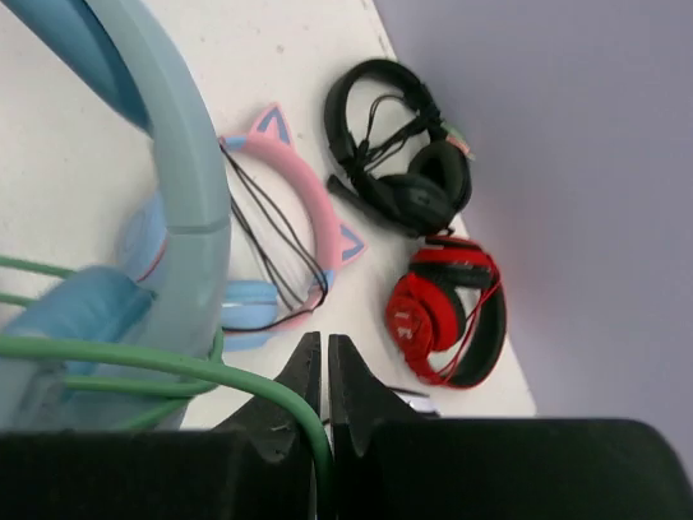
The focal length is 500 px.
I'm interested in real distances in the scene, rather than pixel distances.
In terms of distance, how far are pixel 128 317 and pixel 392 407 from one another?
0.267 feet

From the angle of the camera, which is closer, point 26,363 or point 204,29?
point 26,363

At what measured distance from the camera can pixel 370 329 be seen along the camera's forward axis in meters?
0.542

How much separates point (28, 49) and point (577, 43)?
463 mm

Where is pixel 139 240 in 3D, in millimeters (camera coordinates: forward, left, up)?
(344, 144, 14)

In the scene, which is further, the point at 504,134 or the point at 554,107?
the point at 504,134

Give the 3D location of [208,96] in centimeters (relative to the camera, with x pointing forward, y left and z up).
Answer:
(45.0, 12.5, 14.8)

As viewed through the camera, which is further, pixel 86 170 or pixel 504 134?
pixel 504 134

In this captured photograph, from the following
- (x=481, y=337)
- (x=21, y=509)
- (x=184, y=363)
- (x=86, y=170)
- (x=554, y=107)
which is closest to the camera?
(x=21, y=509)

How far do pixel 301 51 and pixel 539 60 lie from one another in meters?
0.237

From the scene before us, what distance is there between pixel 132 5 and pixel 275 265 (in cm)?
37.3

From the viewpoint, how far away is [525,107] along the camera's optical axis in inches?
20.74

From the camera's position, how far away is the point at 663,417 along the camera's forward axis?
58.4cm

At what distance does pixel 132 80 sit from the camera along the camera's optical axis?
0.348ft

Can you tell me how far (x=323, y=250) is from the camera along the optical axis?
1.603 ft

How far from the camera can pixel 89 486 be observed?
0.031 m

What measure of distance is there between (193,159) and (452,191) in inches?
18.21

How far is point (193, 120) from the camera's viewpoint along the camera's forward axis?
10.9 cm

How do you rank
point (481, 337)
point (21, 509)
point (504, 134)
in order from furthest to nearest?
point (481, 337) > point (504, 134) > point (21, 509)

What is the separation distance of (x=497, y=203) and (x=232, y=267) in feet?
1.078

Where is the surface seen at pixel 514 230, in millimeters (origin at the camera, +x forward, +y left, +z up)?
(602, -200, 35)

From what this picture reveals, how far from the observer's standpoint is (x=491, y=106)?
55.0 cm

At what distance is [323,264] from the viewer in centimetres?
48.3
